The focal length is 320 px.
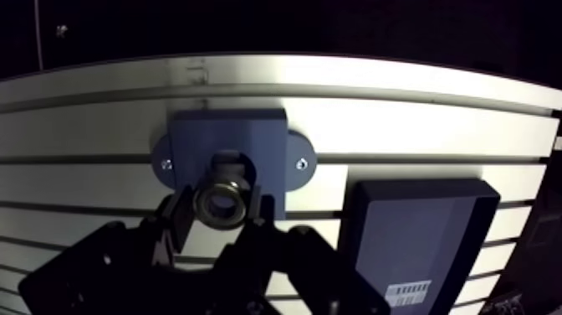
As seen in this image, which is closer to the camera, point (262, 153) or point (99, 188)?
point (262, 153)

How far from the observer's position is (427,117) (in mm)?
221

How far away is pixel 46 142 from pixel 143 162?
0.306ft

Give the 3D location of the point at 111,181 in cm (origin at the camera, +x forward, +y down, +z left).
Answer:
(23.6, 1.2, 13.5)

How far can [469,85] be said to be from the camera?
0.691 ft

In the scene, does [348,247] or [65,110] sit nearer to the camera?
[65,110]

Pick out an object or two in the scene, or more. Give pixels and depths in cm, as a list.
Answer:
- dark box (421, 239): 26.4 cm

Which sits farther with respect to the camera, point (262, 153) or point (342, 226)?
point (342, 226)

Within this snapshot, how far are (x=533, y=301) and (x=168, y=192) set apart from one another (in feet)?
9.855

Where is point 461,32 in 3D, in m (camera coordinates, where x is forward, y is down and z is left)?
(0.199, -0.102, -0.139)

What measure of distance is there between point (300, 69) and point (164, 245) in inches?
5.50

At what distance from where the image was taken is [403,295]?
0.297m

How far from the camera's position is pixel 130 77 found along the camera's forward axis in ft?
0.660

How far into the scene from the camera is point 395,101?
8.53 inches

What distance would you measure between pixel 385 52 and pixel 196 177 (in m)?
0.156

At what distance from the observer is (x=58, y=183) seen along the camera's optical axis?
0.772 ft

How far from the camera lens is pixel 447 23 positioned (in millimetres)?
196

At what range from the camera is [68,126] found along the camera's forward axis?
214 millimetres
